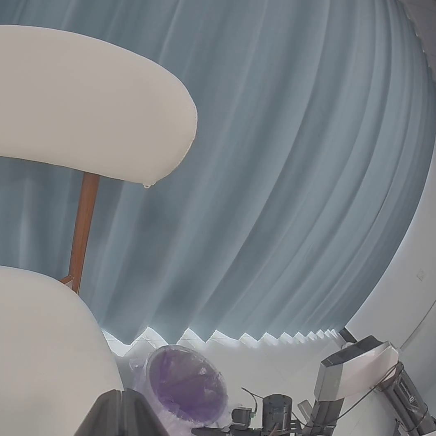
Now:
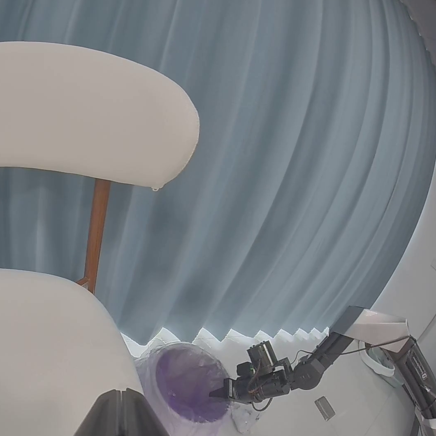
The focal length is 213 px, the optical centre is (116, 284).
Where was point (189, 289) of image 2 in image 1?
[175, 290]
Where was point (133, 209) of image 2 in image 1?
[122, 206]
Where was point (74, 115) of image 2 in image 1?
[65, 104]
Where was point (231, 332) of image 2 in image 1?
[216, 333]
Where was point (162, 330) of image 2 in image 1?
[147, 329]
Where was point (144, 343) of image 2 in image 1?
[128, 342]
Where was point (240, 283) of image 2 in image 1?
[227, 285]
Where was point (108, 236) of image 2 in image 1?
[95, 233]
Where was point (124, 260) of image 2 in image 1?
[111, 258]
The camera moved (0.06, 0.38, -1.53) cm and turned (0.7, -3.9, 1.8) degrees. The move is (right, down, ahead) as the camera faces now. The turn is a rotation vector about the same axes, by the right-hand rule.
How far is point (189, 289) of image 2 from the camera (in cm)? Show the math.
In image 1: (175, 290)
Lens distortion: small
Without the rotation = (175, 290) rotated by (-0.7, 3.9, -1.8) degrees = (191, 291)
Disparity in x = 191 - 189 = 2 px, too small to triangulate
Depth ≈ 76.7 cm
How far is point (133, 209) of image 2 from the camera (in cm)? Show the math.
In image 1: (122, 206)
Lens distortion: small
Without the rotation = (122, 206) rotated by (-0.7, 3.9, -1.8) degrees = (134, 208)
Disparity in x = 134 - 133 = 1 px, too small to triangulate
Depth ≈ 47.1 cm
